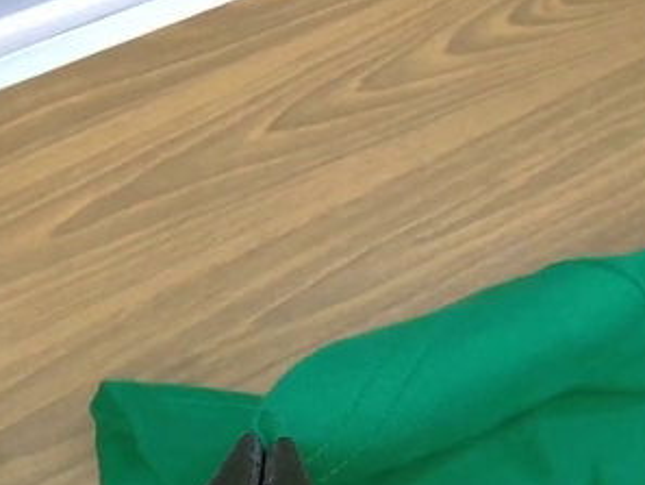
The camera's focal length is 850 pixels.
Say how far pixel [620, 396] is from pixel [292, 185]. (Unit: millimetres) approx 155 mm
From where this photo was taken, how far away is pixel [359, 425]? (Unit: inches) Around 12.1 in.
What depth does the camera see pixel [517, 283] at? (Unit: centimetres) Around 34.2 cm.
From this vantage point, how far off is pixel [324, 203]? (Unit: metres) 0.353 m, roughly.
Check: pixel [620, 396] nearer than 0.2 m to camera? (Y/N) N
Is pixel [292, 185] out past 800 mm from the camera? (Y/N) N
